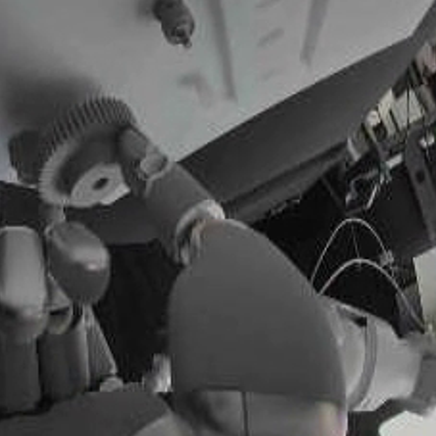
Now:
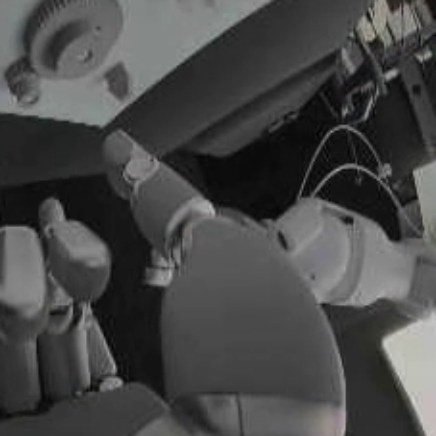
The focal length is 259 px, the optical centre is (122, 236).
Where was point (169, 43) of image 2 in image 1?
[185, 132]
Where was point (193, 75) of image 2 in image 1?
[204, 163]
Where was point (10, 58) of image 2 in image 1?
[15, 129]
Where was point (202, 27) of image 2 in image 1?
[219, 119]
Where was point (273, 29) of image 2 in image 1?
[288, 122]
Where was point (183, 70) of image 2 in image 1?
[195, 157]
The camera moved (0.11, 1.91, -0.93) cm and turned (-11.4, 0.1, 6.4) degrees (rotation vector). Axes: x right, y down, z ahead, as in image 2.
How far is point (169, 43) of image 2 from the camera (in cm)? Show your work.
Same point in image 1: (185, 132)
Lens distortion: too large to triangulate
Depth ~ 20.4 cm
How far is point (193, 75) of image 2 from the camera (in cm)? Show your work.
Same point in image 1: (204, 163)
Lens distortion: too large to triangulate
Depth ~ 30.3 cm
